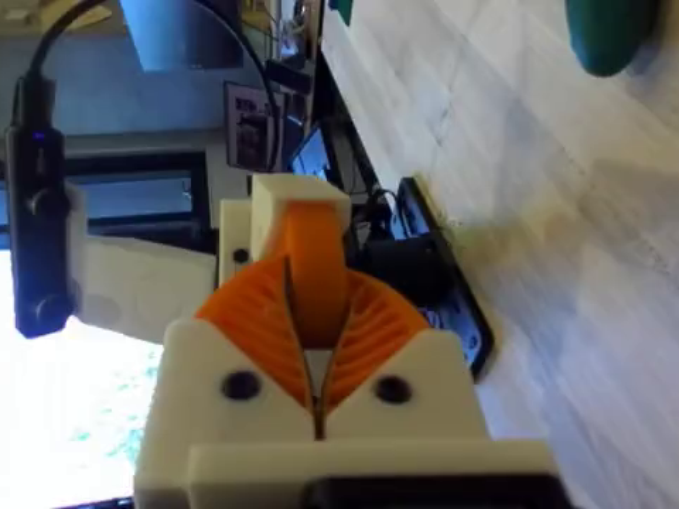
- What's the depth of pixel column 116, row 159 in this frame? In inches, please.
- 98.4 in
- What's the depth of pixel column 534, row 471 in this frame? In inches, please.
- 4.4 in
- What's the depth of pixel column 668, row 151 in this frame? In inches, please.
- 9.0 in
- What's the depth of pixel column 113, row 427 in this frame? In inches, please.
- 80.0 in
- What's the depth of pixel column 543, row 455 in this frame? In inches, please.
- 4.4 in
- What's the depth of pixel column 674, row 354 in this frame? In inches, please.
- 9.3 in
- Camera-to-pixel column 497, row 108 range? In inches, please.
- 14.0 in
